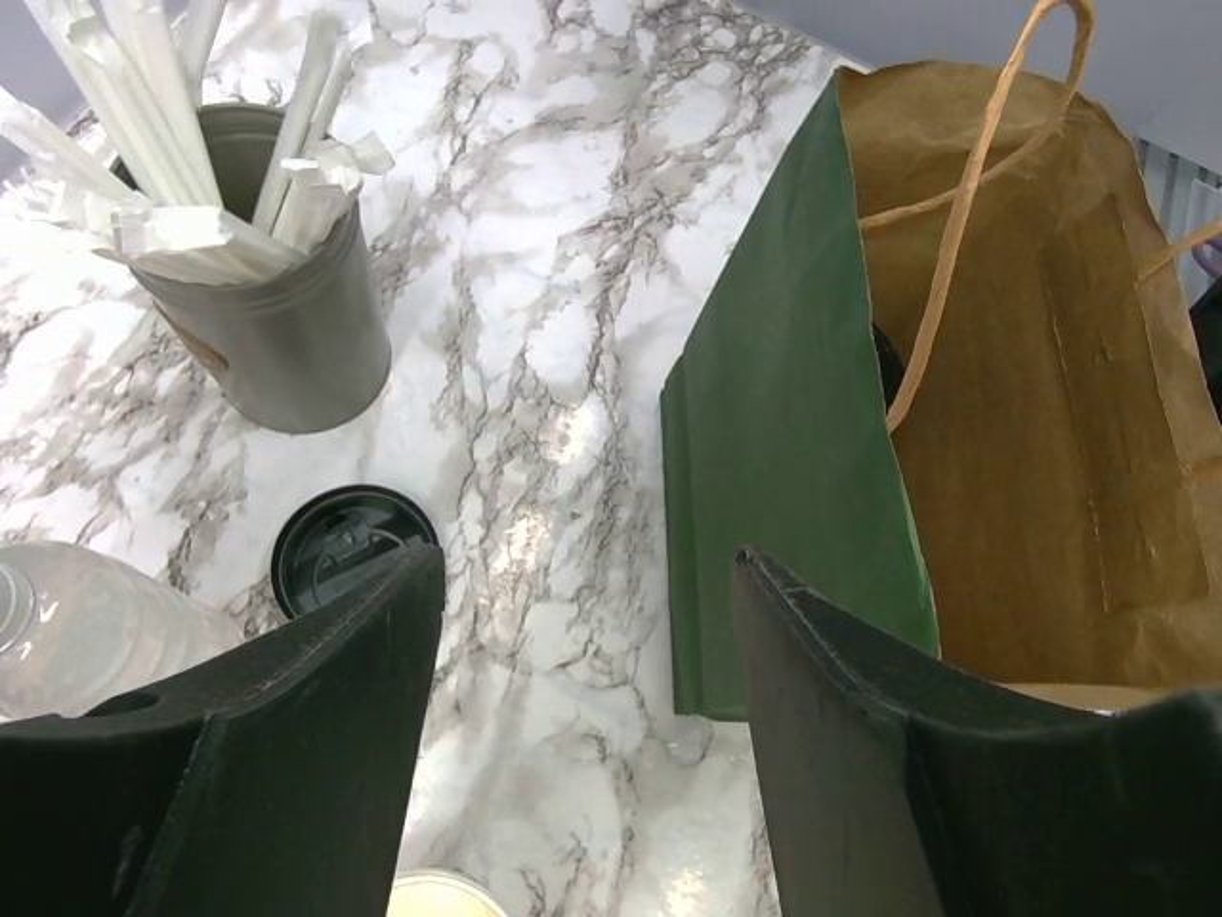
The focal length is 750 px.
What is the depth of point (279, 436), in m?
0.458
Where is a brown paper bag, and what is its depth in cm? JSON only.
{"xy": [1058, 438], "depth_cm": 29.3}
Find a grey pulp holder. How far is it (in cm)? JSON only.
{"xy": [294, 344], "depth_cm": 37.6}
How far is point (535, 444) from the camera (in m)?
0.484
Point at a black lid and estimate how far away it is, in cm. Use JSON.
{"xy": [354, 530], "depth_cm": 43.9}
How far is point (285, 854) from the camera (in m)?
0.078
